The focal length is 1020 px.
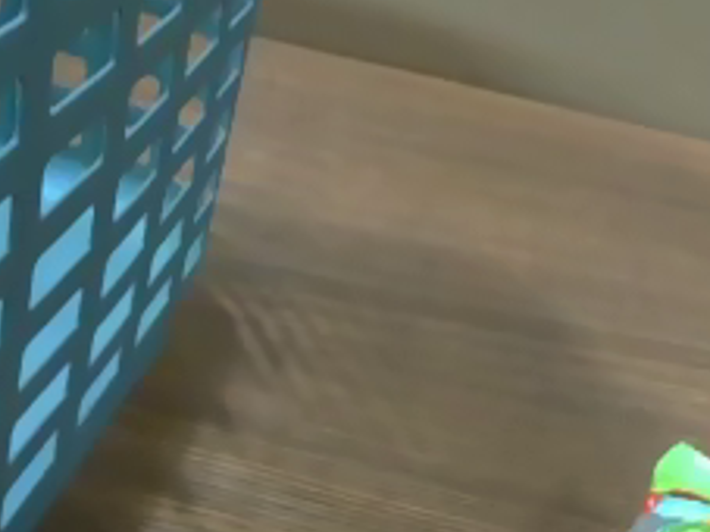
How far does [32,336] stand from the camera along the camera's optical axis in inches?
8.47

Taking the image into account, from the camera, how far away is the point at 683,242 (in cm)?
49.6

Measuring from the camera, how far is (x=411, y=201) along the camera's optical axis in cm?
49.2

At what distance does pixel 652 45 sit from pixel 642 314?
0.21 m

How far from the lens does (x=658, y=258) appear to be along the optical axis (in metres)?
0.48

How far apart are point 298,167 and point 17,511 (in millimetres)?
279

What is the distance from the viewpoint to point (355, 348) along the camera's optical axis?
0.40 meters

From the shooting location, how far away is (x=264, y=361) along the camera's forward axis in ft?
1.26

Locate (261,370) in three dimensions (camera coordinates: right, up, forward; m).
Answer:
(-0.033, -0.038, 0.380)

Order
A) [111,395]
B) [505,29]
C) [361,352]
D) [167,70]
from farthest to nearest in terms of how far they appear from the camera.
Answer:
[505,29] > [361,352] > [111,395] > [167,70]

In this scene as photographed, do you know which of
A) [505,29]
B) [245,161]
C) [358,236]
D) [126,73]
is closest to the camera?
[126,73]

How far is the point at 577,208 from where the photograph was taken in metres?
0.51

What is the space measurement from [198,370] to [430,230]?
0.476 ft

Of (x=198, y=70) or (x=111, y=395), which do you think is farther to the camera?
(x=111, y=395)

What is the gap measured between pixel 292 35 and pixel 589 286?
0.895 feet

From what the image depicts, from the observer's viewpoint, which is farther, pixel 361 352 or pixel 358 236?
pixel 358 236

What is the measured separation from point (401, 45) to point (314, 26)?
0.181ft

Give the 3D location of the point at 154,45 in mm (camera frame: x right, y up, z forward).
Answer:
(-44, 49, 226)

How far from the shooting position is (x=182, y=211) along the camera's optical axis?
307 mm

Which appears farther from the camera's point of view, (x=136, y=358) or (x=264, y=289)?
(x=264, y=289)

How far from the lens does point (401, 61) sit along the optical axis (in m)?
0.62

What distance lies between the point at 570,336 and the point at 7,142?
293mm

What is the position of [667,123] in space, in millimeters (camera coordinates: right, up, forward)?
(193, 88, 607)
